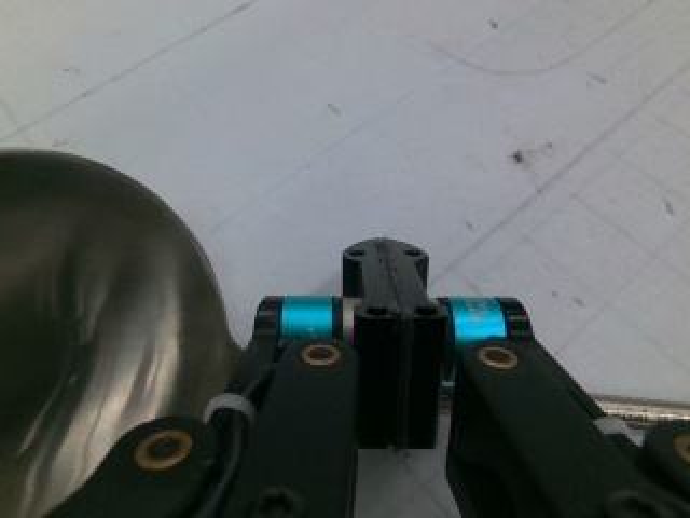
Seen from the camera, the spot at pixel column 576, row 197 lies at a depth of 122 millimeters.
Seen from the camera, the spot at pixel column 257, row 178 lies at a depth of 131 millimeters.
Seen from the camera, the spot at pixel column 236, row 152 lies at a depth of 136 millimeters.
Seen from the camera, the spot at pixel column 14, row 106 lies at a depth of 151 millimeters.
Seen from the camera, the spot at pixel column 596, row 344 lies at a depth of 103 millimeters.
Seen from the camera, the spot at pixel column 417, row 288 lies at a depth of 82 millimeters.
